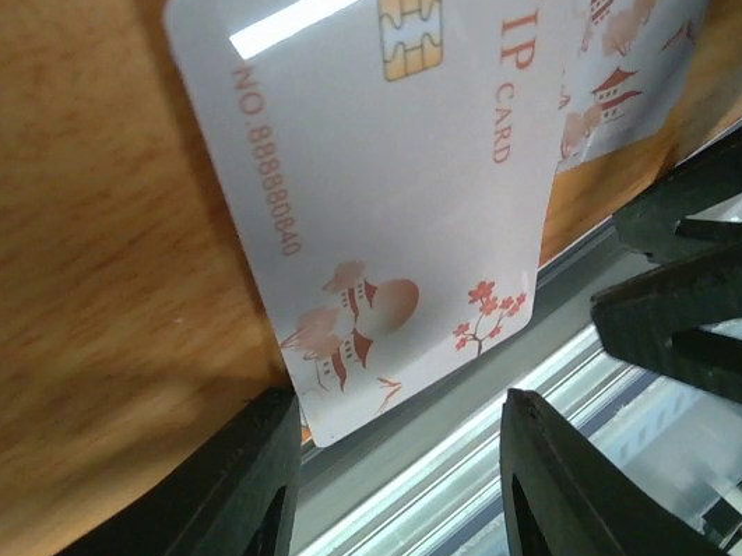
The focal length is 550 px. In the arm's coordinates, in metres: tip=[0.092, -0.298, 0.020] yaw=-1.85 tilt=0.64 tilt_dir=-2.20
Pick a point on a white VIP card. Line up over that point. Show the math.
White VIP card: at (373, 173)
Where the gripper would land: (367, 376)
Offset right in the image ≈ 0.002 m
Offset up in the image ≈ 0.044 m
Image right, in the arm's axes = (cos(yaw), sin(yaw)) = (cos(-1.85), sin(-1.85)) = (-0.276, -0.961)
Image up, in the arm's axes = (-sin(yaw), cos(yaw)) = (0.961, -0.276)
Move = offset right · image right + offset up · image up = 0.002 · (-0.276, -0.961) + 0.044 · (0.961, -0.276) = (0.042, -0.014) m
Goal = tip + move = (0.092, -0.298) + (0.042, -0.014) = (0.134, -0.312) m
Length of the move = √(0.042² + (-0.014)²) = 0.044 m
Lined up to begin with (within 0.02 m)? 0.044 ≥ 0.02, so no
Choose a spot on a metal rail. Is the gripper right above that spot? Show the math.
Metal rail: at (415, 507)
Where the gripper would land: (367, 376)
Offset right in the image ≈ 0.013 m
Offset up in the image ≈ -0.068 m
Image right, in the arm's axes = (cos(yaw), sin(yaw)) = (cos(-1.85), sin(-1.85)) = (-0.276, -0.961)
Image up, in the arm's axes = (-sin(yaw), cos(yaw)) = (0.961, -0.276)
Move = offset right · image right + offset up · image up = 0.013 · (-0.276, -0.961) + (-0.068) · (0.961, -0.276) = (-0.069, 0.006) m
Goal = tip + move = (0.092, -0.298) + (-0.069, 0.006) = (0.023, -0.292) m
Length of the move = √((-0.069)² + 0.006²) = 0.069 m
Lined up (within 0.02 m)? 0.069 ≥ 0.02, so no
